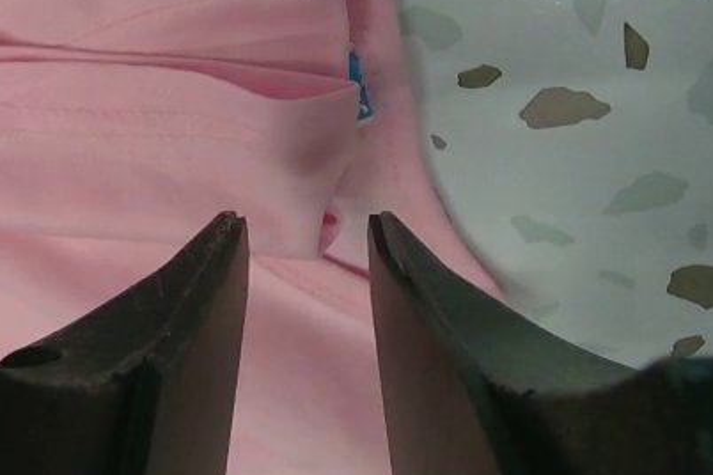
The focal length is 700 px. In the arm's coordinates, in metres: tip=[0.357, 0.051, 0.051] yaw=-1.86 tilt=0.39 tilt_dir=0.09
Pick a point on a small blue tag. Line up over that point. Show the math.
Small blue tag: pixel (355, 59)
Where the gripper would land: (322, 160)
Error right in the picture ≈ 0.006 m
Error up in the picture ≈ 0.022 m
Picture right, in the arm's axes = (cos(yaw), sin(yaw)) = (cos(-1.86), sin(-1.86)) = (-0.285, -0.958)
Picture up, in the arm's axes = (-sin(yaw), cos(yaw)) = (0.958, -0.285)
Move = error right · picture right + error up · picture up = 0.006 · (-0.285, -0.958) + 0.022 · (0.958, -0.285) = (0.019, -0.012) m
Goal = tip + move = (0.357, 0.051) + (0.019, -0.012) = (0.376, 0.039) m
Distance to move = √(0.019² + (-0.012)²) = 0.022 m
Lined up before moving (within 0.02 m)? 0.022 ≥ 0.02, so no
